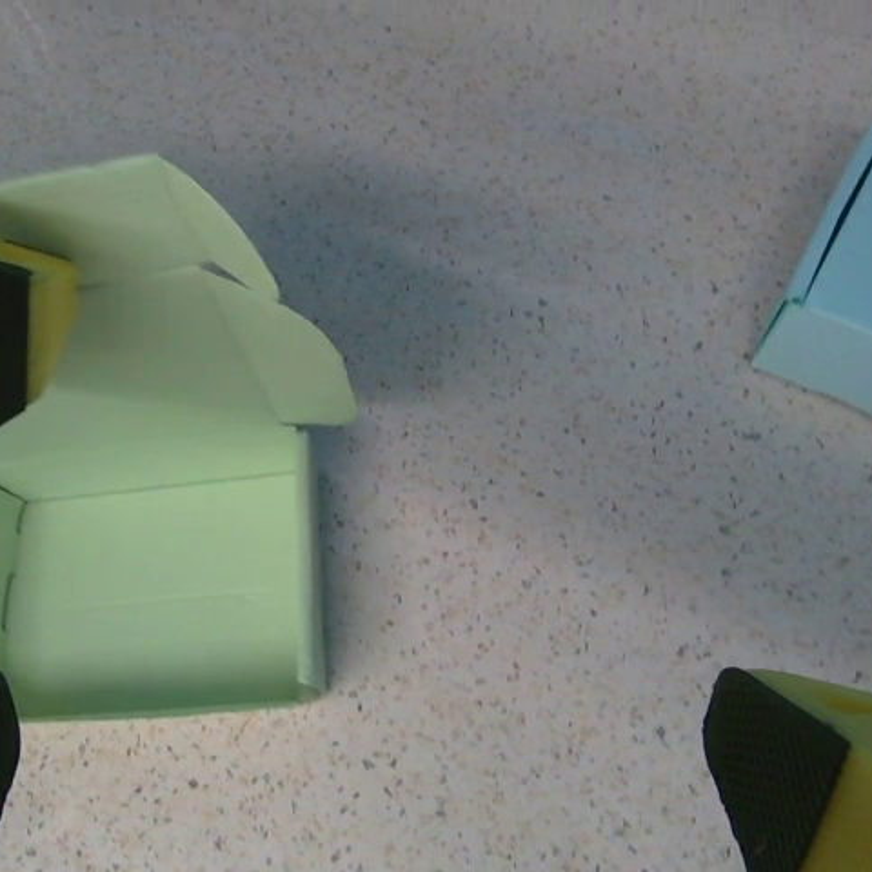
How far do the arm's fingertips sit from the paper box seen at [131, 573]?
25.0 cm
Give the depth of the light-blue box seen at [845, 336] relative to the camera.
27.2 cm
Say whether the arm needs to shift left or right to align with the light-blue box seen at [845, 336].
Right
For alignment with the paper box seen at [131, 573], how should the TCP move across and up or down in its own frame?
10.1 cm to the left, 12.2 cm down
